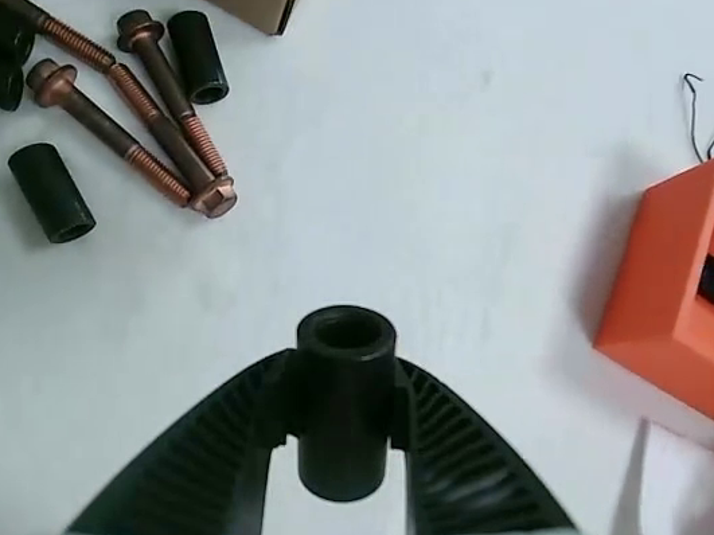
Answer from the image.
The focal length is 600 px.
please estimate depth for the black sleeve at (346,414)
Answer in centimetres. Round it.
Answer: Around 12 centimetres.
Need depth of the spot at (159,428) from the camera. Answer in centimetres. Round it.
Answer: Around 23 centimetres.
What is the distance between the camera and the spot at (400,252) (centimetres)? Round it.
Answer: Around 28 centimetres.
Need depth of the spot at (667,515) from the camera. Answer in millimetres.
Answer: Around 285 millimetres.
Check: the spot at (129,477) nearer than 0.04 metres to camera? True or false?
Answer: False.
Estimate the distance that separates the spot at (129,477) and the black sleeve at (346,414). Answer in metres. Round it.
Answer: Around 0.04 metres.
